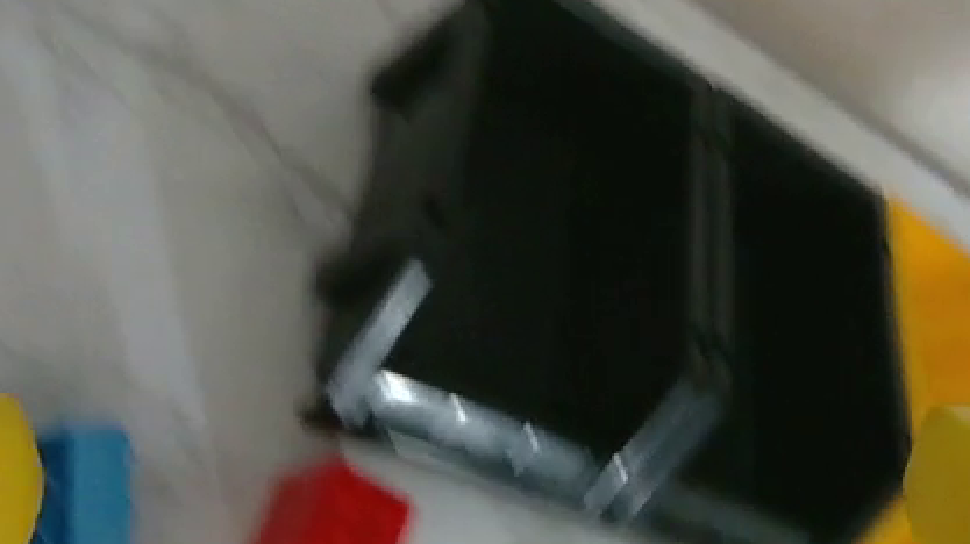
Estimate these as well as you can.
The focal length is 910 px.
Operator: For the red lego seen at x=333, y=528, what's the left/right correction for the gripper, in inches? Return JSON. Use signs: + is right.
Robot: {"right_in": -1.5}
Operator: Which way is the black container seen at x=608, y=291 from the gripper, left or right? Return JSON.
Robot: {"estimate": "right"}
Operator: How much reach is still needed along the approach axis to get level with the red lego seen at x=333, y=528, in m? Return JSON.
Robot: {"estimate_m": 0.103}
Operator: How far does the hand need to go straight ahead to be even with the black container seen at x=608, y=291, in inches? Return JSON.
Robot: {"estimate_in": 9.0}
